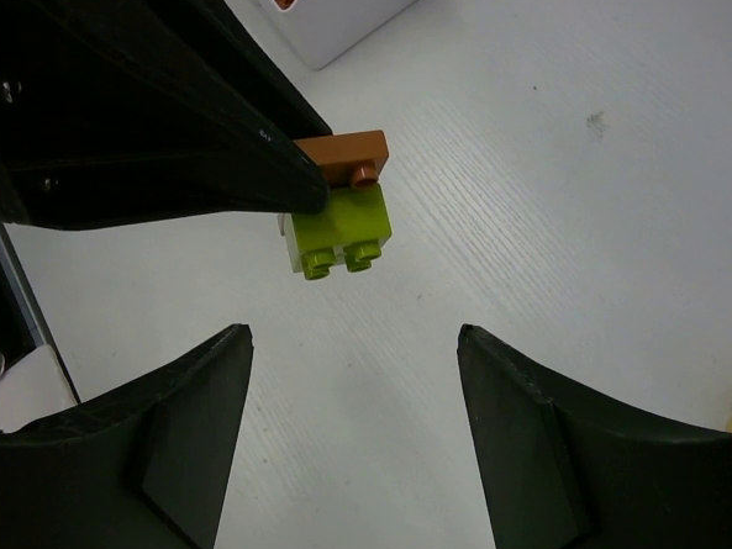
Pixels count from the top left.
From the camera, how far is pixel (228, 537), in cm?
The depth is 32.9 cm.

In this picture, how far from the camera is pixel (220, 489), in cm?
Around 11.9 cm.

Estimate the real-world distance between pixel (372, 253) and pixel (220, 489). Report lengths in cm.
I'd say 8.3 cm.

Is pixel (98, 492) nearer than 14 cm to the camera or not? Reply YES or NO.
YES

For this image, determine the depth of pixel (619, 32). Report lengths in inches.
14.1 in from the camera.

